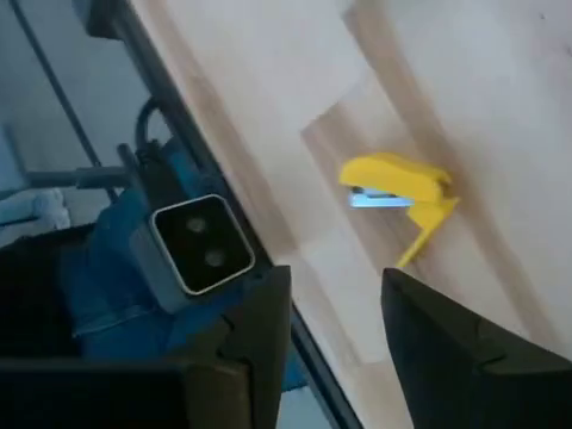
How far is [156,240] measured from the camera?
17.3cm

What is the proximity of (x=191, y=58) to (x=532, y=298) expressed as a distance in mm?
192

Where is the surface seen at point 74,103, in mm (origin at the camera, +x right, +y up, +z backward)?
(-786, 415, -1475)

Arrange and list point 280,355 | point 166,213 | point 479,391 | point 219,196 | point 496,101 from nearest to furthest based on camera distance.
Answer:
point 479,391 < point 280,355 < point 496,101 < point 166,213 < point 219,196

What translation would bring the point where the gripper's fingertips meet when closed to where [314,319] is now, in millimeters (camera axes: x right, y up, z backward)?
(0, -36, -94)

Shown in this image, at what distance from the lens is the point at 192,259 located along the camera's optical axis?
0.178 m

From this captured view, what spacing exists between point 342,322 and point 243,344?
13.6 centimetres

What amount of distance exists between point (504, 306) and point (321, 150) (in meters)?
0.097

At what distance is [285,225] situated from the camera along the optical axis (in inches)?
7.78

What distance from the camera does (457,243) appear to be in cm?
14.8

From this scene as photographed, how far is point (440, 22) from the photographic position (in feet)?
0.434

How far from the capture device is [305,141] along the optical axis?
0.177 meters

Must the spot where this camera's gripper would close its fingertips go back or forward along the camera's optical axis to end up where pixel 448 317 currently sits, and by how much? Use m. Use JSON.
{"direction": "back", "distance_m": 0.037}

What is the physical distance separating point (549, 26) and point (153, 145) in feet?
0.571

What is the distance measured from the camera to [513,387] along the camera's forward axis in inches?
1.90

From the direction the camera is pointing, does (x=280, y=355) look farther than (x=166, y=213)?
No

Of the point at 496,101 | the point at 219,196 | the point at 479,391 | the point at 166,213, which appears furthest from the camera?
the point at 219,196

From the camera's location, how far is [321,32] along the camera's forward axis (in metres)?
0.160

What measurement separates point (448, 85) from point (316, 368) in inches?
6.09

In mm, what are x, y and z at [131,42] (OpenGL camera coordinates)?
(-90, 101, -231)

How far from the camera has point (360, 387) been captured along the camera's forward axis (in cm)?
19.6

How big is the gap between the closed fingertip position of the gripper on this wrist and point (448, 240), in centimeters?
6.5

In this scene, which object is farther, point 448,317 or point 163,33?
point 163,33

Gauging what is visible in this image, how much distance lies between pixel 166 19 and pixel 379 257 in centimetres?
16.7

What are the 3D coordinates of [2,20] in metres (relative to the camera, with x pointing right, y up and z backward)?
(-1.203, 0.824, -1.698)

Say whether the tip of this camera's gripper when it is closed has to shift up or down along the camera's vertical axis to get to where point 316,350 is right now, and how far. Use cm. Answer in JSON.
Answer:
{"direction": "down", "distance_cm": 5.4}

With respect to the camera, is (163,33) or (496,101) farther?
(163,33)
